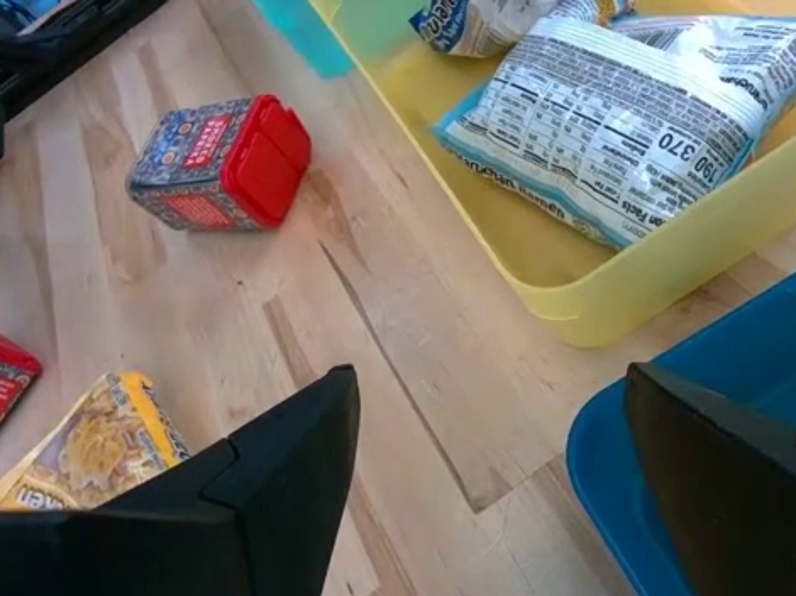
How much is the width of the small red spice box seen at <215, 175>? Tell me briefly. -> roughly 9.6 centimeters
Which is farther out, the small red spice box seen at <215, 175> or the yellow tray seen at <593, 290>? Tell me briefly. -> Farther: the small red spice box
